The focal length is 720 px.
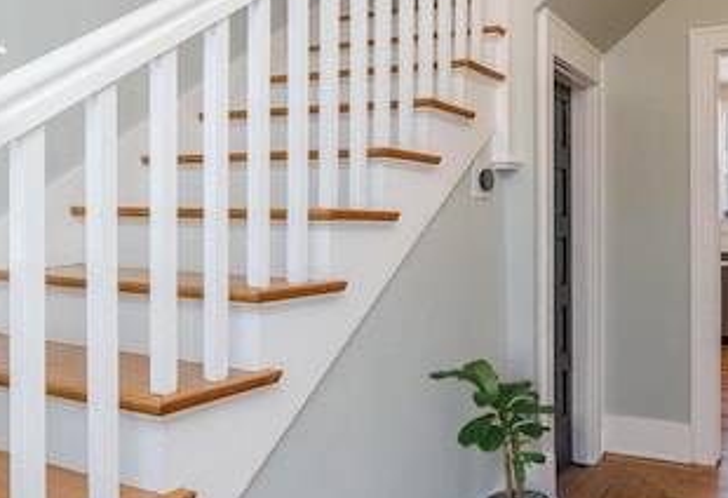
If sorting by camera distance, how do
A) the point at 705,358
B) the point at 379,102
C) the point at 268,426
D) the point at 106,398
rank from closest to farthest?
the point at 106,398, the point at 268,426, the point at 379,102, the point at 705,358

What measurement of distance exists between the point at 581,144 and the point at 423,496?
203cm

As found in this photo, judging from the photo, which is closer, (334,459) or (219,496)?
(219,496)

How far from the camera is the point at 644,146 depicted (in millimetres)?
3478

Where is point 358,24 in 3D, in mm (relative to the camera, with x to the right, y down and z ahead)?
(-10, -614, 1943)

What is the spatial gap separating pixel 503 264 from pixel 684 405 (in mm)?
1442

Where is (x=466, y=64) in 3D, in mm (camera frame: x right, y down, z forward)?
(353, -629, 2389)

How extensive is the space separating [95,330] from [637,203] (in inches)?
116

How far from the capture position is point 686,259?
11.1 ft

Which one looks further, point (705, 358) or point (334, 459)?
point (705, 358)

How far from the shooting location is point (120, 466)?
4.78 feet

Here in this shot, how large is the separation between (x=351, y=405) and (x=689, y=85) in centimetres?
248

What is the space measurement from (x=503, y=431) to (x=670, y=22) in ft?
7.53

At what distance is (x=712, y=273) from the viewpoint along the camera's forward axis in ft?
10.9

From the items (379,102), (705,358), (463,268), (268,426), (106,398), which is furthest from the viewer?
(705,358)

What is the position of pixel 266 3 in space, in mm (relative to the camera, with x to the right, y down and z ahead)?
(-209, -543, 1589)

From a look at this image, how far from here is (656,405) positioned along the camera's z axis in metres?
3.51

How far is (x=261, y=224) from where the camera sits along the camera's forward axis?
63.5 inches

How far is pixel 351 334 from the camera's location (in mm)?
1886

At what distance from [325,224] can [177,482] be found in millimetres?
679

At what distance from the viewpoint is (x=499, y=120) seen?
2615 mm

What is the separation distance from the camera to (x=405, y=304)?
7.03ft
